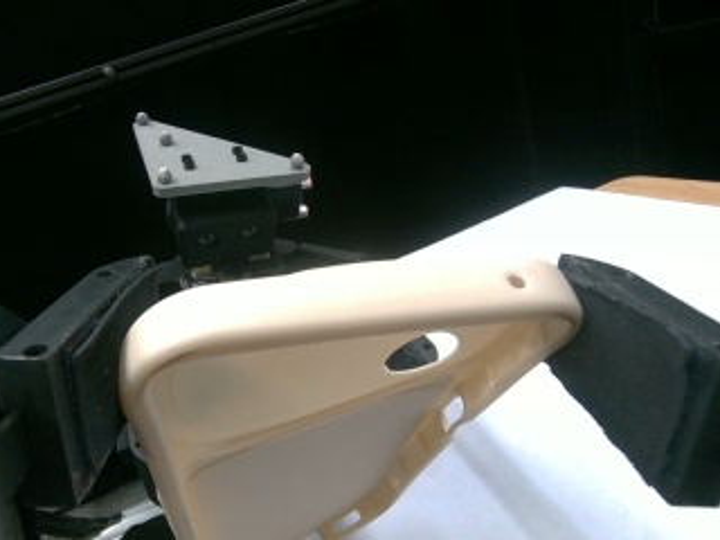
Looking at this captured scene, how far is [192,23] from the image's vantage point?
100.7 centimetres

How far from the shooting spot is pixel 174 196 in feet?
0.611

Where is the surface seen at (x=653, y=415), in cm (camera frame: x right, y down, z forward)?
(4.5, 2.2, 8.0)

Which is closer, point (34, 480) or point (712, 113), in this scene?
point (34, 480)

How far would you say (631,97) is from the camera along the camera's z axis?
4.572 ft

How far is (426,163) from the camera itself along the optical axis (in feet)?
4.338

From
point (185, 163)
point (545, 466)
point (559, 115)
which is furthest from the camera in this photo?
point (559, 115)

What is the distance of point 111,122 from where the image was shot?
3.203ft

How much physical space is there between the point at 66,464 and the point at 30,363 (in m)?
0.016

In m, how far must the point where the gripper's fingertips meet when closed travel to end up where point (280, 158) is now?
0.110

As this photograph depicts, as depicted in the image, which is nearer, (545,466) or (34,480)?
(34,480)

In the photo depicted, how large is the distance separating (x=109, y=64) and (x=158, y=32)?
0.410 ft

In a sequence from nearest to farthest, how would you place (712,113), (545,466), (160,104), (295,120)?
(545,466) → (160,104) → (295,120) → (712,113)

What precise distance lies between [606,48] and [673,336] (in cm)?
156.8

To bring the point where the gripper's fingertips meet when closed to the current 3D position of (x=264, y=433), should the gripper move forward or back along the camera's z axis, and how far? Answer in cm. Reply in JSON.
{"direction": "back", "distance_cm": 2.2}

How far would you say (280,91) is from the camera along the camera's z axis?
110.4 centimetres

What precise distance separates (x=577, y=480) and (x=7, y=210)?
1.109 meters

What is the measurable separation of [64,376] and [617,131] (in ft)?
5.343

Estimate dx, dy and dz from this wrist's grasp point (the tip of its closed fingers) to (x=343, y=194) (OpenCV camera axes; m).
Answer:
(-0.043, -0.196, 1.122)

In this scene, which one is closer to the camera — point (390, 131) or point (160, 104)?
point (160, 104)

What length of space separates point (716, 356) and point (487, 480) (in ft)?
0.701

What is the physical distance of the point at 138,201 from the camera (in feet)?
3.417

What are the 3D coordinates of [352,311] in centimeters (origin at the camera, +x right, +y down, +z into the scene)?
(-0.1, 0.6, 7.6)

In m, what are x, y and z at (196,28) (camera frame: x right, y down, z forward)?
(-0.349, -0.518, 1.013)

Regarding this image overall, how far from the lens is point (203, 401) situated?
7.9cm

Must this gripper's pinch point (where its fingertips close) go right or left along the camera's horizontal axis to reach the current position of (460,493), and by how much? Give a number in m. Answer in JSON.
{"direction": "right", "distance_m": 0.053}

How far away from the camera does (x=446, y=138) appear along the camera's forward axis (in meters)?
1.333
